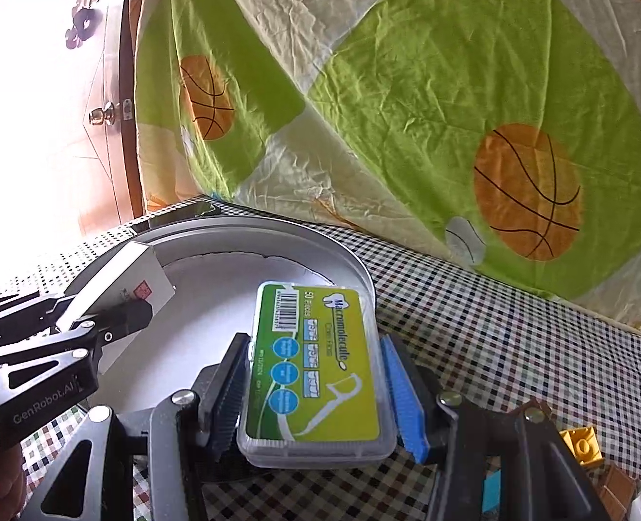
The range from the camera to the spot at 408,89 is 29 cm.
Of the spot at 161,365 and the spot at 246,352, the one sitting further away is the spot at 161,365.
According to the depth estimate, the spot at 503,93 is 24 cm from the camera.
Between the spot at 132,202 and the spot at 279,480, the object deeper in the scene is the spot at 132,202.
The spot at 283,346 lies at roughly 10 cm from the camera.
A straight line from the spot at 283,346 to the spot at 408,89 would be 32 cm long.
